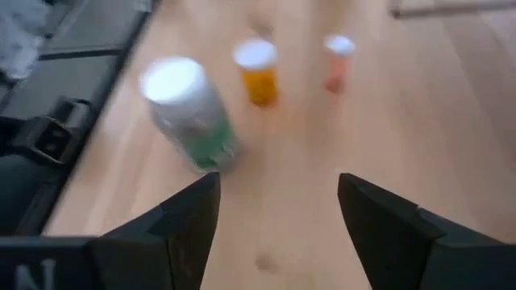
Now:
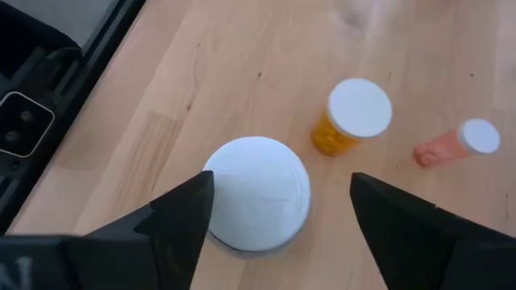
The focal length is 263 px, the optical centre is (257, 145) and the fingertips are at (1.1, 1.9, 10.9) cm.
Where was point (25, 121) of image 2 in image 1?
[58, 136]
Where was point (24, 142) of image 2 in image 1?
[57, 151]
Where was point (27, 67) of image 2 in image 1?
[57, 105]
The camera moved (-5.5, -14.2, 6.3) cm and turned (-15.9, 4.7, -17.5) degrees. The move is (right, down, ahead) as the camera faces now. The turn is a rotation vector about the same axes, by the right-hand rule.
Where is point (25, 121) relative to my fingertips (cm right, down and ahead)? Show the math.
Same point in image 1: (58, 136)
Lens distortion: small
Without the rotation = (58, 136) rotated by (15.9, -4.7, 17.5) degrees = (28, -17)
Parallax in y = -17 - 121 = -138 px
Pixels from centre = -17 - 145 = -162 px
Depth = (focal length · move down - pixels from centre · move ahead) / parallax = (263 · (-14.2) - (-162) · 6.3) / (-138) = (-3734.6 - (-1020.6)) / (-138) = -2714 / (-138) = 19.7 cm
Right of the camera ≈ -17.6 cm
Down from the camera ≈ -1.8 cm
From the fingertips = (right, down, depth) - fingertips = (-17.6, -1.8, 19.7) - (1.1, 1.9, 10.9) = (-18.7, -3.7, 8.8) cm
Would the fingertips close on that exact spot? no
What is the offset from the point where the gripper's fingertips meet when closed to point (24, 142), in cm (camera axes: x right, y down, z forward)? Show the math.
Same point in image 1: (57, 151)
Lens distortion: small
Without the rotation = (57, 151) rotated by (15.9, -4.7, 17.5) degrees = (25, 1)
Parallax in y = 1 - 142 = -141 px
Pixels from centre = 1 - 145 = -144 px
Depth = (focal length · move down - pixels from centre · move ahead) / parallax = (263 · (-14.2) - (-144) · 6.3) / (-141) = (-3734.6 - (-907.2)) / (-141) = -2827.4 / (-141) = 20.1 cm
Right of the camera ≈ -18.1 cm
Down from the camera ≈ -0.2 cm
From the fingertips = (right, down, depth) - fingertips = (-18.1, -0.2, 20.1) - (1.1, 1.9, 10.9) = (-19.2, -2.1, 9.2) cm
Would the fingertips close on that exact spot? no
